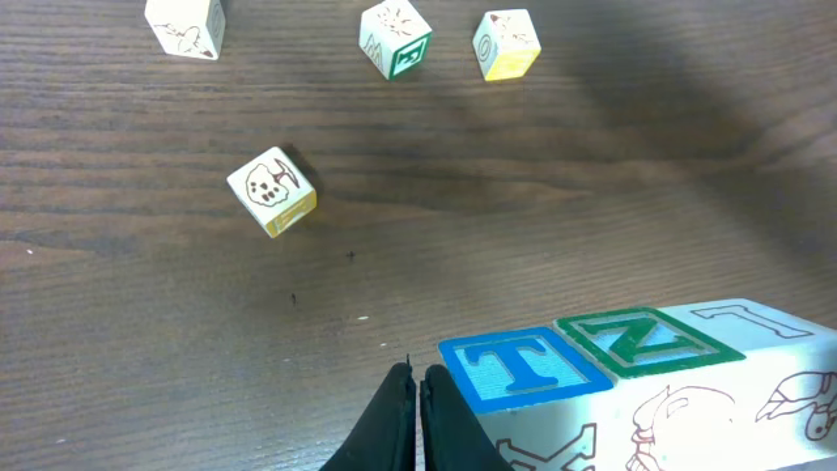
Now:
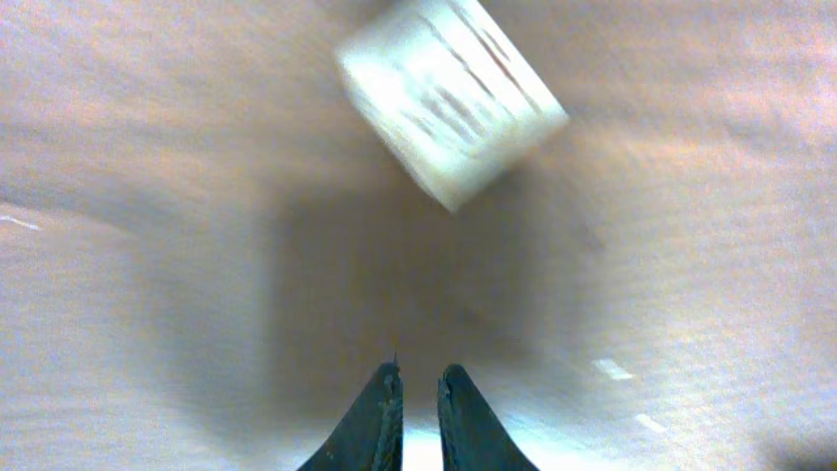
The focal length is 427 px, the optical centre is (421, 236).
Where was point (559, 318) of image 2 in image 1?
[335, 293]
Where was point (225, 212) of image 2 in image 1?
[159, 245]
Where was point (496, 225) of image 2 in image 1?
[302, 249]
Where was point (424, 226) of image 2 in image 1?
[265, 250]
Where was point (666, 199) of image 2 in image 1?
[388, 234]
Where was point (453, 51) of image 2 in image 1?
[268, 170]
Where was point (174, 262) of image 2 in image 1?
[128, 271]
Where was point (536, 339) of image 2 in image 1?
[323, 304]
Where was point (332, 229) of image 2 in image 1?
[217, 252]
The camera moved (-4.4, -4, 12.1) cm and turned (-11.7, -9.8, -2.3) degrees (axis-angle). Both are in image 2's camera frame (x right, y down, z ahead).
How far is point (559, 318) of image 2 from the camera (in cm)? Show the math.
In image 1: (335, 293)
Lens distortion: small
Without the rotation = (335, 293) rotated by (11.7, 9.8, 2.3) degrees = (409, 203)
Disparity in x = 409 - 559 = -150 px
Pixels from centre = 409 - 421 = -12 px
Depth = (focal length × move right - pixels from centre × move ahead) / disparity = (427 × (-4.4) - (-12) × 12.1) / (-150) = (-1878.8 - (-145.2)) / (-150) = -1733.6 / (-150) = 11.6 cm
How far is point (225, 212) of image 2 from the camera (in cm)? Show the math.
In image 1: (159, 245)
Lens distortion: small
Without the rotation = (159, 245) rotated by (11.7, 9.8, 2.3) degrees = (249, 151)
Disparity in y = 151 - 212 = -61 px
Pixels from centre = 151 - 236 = -85 px
Depth = (focal length × move down - pixels from centre × move ahead) / disparity = (427 × (-4) - (-85) × 12.1) / (-61) = (-1708 - (-1028.5)) / (-61) = -679.5 / (-61) = 11.1 cm
